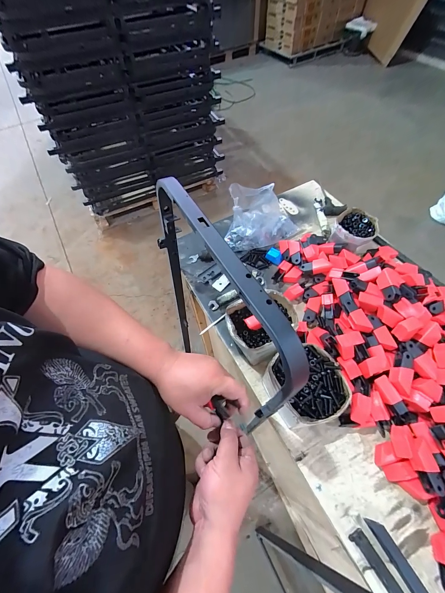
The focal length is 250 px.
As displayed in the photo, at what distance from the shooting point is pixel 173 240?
66.6cm

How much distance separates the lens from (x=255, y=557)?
1.00m

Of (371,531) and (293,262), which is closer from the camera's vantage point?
(371,531)

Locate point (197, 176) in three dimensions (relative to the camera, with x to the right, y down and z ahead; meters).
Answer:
(-0.221, -1.017, 2.151)

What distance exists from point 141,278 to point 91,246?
1.912 ft

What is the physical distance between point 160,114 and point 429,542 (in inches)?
86.54

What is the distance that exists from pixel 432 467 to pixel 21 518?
2.084ft

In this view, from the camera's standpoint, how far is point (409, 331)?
1.838 feet

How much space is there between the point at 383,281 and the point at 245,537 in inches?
46.32

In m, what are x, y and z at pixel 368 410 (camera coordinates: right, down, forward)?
(0.302, 0.237, 0.521)

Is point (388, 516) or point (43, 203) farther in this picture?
point (43, 203)

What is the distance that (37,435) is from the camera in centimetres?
20.1

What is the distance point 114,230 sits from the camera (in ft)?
6.47

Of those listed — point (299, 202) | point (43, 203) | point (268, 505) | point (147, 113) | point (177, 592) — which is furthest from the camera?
point (43, 203)

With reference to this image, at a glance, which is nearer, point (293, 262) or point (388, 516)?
point (388, 516)

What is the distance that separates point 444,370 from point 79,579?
68.6cm

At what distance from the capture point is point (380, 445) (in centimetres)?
52.8

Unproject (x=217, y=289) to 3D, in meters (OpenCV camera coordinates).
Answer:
(-0.017, -0.022, 0.750)

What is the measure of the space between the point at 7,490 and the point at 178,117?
2.11 m

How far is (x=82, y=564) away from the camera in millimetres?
179

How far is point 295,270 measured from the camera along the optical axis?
2.439ft

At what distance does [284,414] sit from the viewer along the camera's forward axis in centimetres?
55.1

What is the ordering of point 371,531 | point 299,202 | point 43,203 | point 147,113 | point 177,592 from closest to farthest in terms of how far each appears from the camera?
1. point 177,592
2. point 371,531
3. point 299,202
4. point 147,113
5. point 43,203
